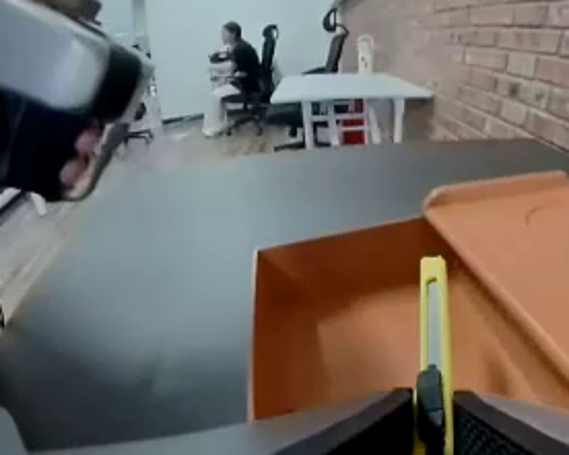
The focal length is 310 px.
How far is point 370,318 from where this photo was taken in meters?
0.207

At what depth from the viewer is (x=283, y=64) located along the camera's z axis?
3.978 m

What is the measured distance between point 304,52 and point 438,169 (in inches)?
159.91

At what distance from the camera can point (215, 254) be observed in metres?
0.326

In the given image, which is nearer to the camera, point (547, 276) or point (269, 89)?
point (547, 276)

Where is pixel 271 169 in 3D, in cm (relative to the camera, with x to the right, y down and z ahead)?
(-2.2, -8.7, 49.9)

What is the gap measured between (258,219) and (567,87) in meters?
0.591

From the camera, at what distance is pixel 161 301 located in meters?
0.281

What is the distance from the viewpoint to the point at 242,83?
11.963ft

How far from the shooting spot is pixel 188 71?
13.479 feet

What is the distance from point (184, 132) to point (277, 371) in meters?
4.318

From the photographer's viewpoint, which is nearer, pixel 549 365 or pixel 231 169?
pixel 549 365

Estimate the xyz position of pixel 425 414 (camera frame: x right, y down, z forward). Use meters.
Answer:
(0.045, 0.070, 0.095)

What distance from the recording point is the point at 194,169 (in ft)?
1.825

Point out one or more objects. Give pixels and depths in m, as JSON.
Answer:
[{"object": "orange tray", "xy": [320, 309], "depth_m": 0.226}, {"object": "cutter", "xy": [429, 332], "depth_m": 0.112}]

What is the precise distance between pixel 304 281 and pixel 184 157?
10.901 ft

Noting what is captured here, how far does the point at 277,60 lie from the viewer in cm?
396.4

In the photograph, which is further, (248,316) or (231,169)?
(231,169)
